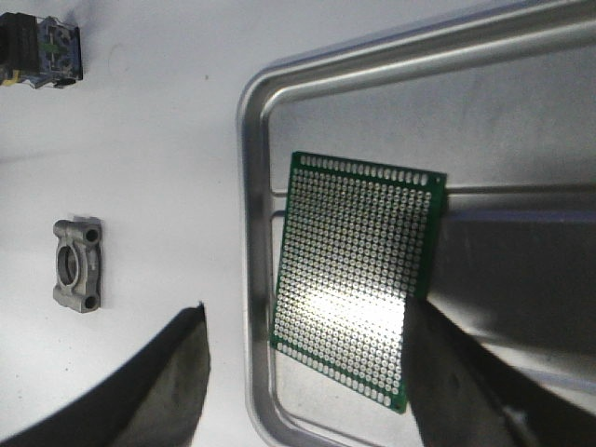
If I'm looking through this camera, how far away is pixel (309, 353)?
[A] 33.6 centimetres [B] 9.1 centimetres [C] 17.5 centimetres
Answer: C
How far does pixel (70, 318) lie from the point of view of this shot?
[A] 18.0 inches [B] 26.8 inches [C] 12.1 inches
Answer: C
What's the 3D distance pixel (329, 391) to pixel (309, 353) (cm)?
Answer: 1.5 centimetres
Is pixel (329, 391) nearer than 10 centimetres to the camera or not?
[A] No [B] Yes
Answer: A
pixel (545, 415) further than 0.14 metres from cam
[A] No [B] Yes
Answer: A
